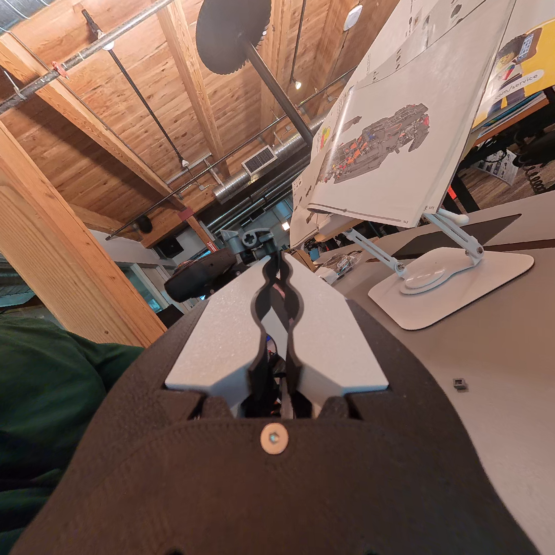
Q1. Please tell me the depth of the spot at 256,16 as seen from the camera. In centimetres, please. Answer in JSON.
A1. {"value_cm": 107.2}

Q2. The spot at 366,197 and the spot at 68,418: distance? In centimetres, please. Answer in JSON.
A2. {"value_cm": 45.0}

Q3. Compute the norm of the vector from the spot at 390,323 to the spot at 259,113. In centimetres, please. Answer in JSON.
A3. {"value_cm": 531.5}

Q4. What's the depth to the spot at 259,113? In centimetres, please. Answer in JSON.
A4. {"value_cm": 452.3}

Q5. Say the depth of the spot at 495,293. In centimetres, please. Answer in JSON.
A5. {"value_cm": 26.5}

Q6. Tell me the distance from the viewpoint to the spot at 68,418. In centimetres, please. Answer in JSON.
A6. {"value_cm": 28.3}

